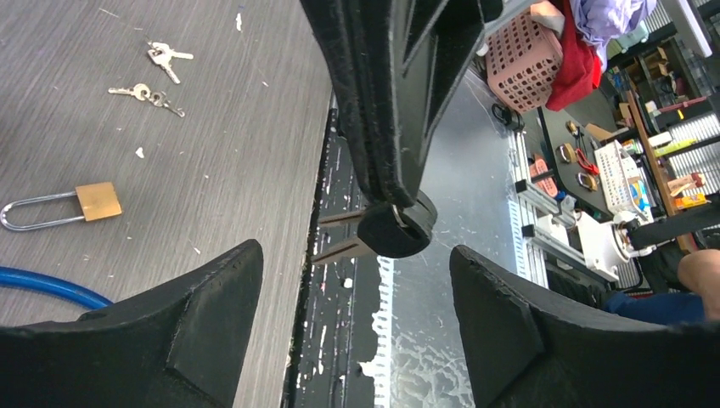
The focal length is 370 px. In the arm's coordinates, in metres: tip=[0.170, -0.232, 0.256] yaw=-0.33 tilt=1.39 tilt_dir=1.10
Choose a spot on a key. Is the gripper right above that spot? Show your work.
Key: pixel (138, 91)
Where the gripper would land: (188, 326)
Gap right in the picture ≈ -0.094 m
Gap up in the picture ≈ 0.212 m
Picture right, in the arm's axes = (cos(yaw), sin(yaw)) = (cos(-0.33), sin(-0.33)) = (0.946, -0.324)
Picture up, in the arm's axes = (-sin(yaw), cos(yaw)) = (0.324, 0.946)
Move = gap right * picture right + gap up * picture up = -0.094 * (0.946, -0.324) + 0.212 * (0.324, 0.946) = (-0.020, 0.231) m
Goal = tip + move = (0.170, -0.232) + (-0.020, 0.231) = (0.150, -0.001) m
Length of the move = sqrt((-0.020)^2 + 0.231^2) = 0.232 m
Lined up (within 0.02 m)? 0.232 >= 0.02, so no
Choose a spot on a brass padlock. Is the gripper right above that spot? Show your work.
Brass padlock: pixel (98, 200)
Where the gripper would land: (188, 326)
Gap right in the picture ≈ -0.094 m
Gap up in the picture ≈ 0.088 m
Picture right, in the arm's axes = (cos(yaw), sin(yaw)) = (cos(-0.33), sin(-0.33)) = (0.946, -0.324)
Picture up, in the arm's axes = (-sin(yaw), cos(yaw)) = (0.324, 0.946)
Move = gap right * picture right + gap up * picture up = -0.094 * (0.946, -0.324) + 0.088 * (0.324, 0.946) = (-0.060, 0.114) m
Goal = tip + move = (0.170, -0.232) + (-0.060, 0.114) = (0.110, -0.118) m
Length of the move = sqrt((-0.060)^2 + 0.114^2) = 0.129 m
Lined up (within 0.02 m)? 0.129 >= 0.02, so no
